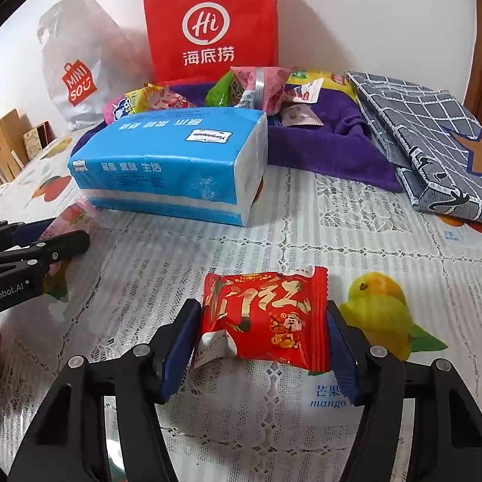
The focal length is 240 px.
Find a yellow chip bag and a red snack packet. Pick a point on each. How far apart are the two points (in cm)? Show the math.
Yellow chip bag: pixel (333, 81), depth ≈ 32.7 cm
Red snack packet: pixel (267, 316), depth ≈ 8.8 cm
Gap in the image plane ≈ 33.6 cm
Depth gap = 32.7 − 8.8 = 23.9 cm
Distance = √(gap in the image plane² + depth gap²) = √(33.6² + 23.9²) = 41.2 cm
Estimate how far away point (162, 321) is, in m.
0.117
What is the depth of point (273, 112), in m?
0.229
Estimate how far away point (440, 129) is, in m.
0.254
